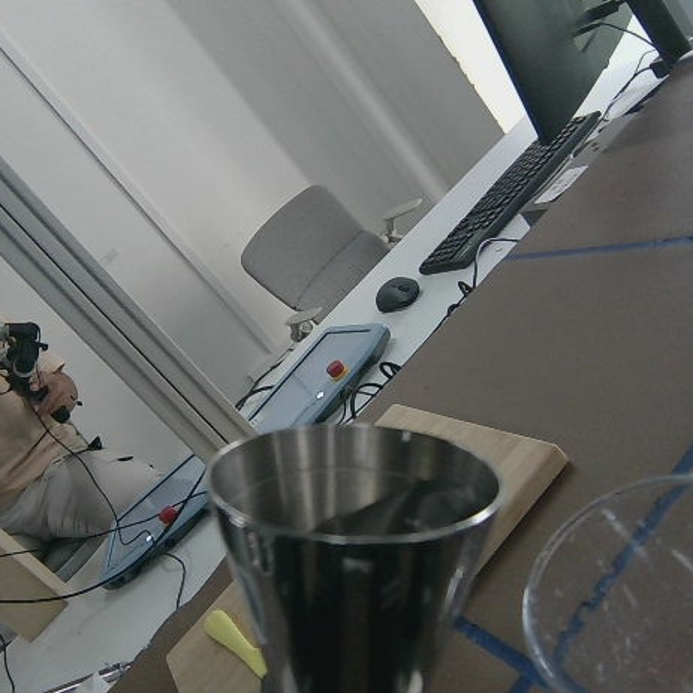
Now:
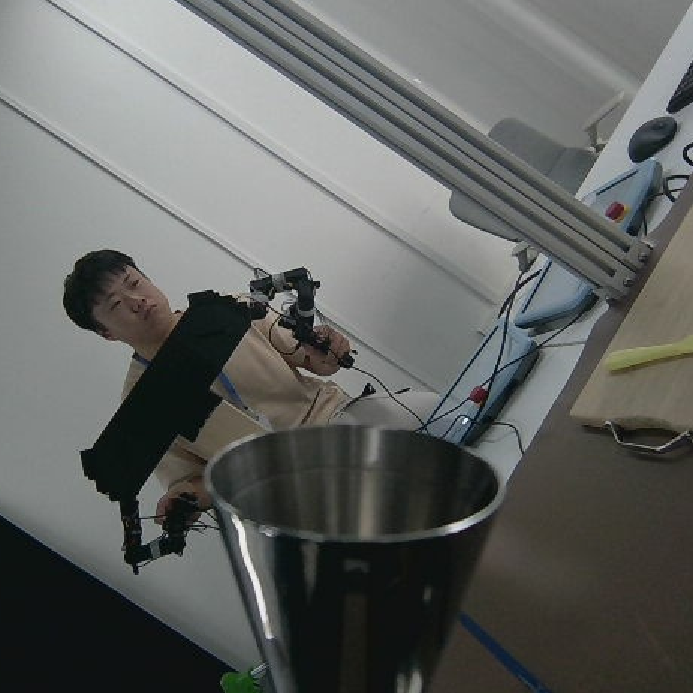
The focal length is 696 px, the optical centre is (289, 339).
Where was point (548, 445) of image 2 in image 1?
[146, 671]
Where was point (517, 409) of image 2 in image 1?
[194, 543]
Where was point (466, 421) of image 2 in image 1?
[149, 539]
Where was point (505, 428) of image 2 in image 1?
[176, 563]
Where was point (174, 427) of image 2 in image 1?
out of view
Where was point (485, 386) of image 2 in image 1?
[177, 508]
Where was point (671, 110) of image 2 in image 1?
[422, 271]
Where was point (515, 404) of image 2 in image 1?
[195, 538]
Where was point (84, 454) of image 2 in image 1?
out of view
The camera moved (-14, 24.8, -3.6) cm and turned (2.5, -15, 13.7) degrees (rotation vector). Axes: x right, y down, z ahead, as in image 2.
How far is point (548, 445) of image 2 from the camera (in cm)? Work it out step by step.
In image 1: (146, 671)
Lens distortion: small
Corrected for the turn = (146, 671) rotated by (-2.5, 15, -13.7) degrees = (415, 711)
Disparity in y = 711 - 445 = 266 px
Pixels from centre = 711 - 339 = 372 px
Depth = (focal length × move down - pixels from centre × move ahead) / disparity = (696 × 24.8 - 372 × (-3.6)) / 266 = (17260.8 - (-1339.2)) / 266 = 18600 / 266 = 69.9 cm
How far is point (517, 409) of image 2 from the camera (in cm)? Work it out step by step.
In image 1: (194, 543)
Lens distortion: small
Corrected for the turn = (194, 543) rotated by (-2.5, 15, -13.7) degrees = (432, 573)
Disparity in y = 573 - 409 = 164 px
Pixels from centre = 573 - 339 = 234 px
Depth = (focal length × move down - pixels from centre × move ahead) / disparity = (696 × 24.8 - 234 × (-3.6)) / 164 = (17260.8 - (-842.4)) / 164 = 18103.2 / 164 = 110.4 cm
